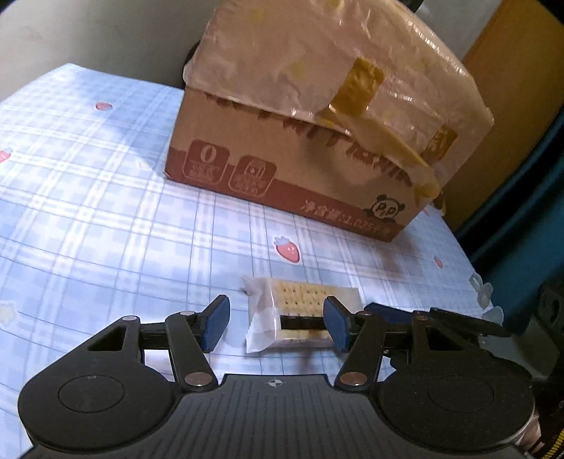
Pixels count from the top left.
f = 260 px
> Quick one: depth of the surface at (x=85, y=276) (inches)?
The surface at (x=85, y=276) appears at a camera distance of 5.8 inches.
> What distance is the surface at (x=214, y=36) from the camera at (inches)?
The surface at (x=214, y=36) sits 5.7 inches from the camera.
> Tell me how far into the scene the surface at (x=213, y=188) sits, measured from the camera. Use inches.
From the viewpoint of this photo, the surface at (x=213, y=188) is 9.9 inches away.
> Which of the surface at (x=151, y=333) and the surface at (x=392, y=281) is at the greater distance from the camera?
Of the two, the surface at (x=151, y=333) and the surface at (x=392, y=281), the farther is the surface at (x=392, y=281).
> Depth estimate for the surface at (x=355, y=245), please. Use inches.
Measured from the camera, the surface at (x=355, y=245) is 12.1 inches away.
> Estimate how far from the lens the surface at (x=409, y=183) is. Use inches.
The surface at (x=409, y=183) appears at a camera distance of 10.5 inches.
